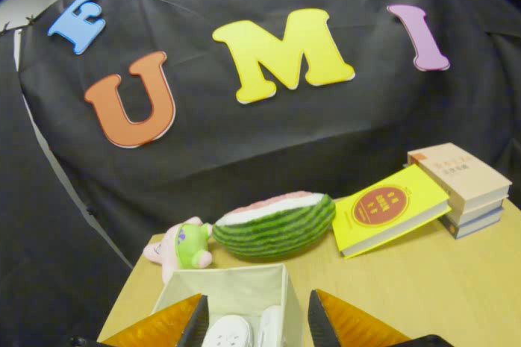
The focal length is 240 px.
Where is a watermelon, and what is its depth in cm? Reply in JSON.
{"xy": [272, 228], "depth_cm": 51.3}
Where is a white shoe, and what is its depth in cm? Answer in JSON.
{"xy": [226, 344], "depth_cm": 34.6}
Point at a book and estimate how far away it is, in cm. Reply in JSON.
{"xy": [402, 202], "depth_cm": 47.9}
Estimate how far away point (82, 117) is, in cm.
67.4
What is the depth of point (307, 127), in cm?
68.5
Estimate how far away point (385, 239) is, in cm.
47.2
